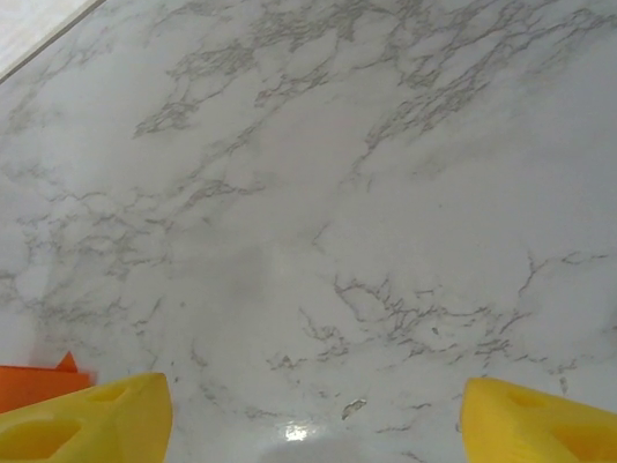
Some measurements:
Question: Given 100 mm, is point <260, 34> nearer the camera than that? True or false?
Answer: false

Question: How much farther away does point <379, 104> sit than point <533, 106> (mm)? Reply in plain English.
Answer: 42 mm more distance.

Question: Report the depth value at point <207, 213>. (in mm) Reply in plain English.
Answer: About 294 mm.

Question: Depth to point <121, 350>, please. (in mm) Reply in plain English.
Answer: 303 mm or so.

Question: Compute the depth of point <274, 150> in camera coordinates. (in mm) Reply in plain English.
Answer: About 278 mm.

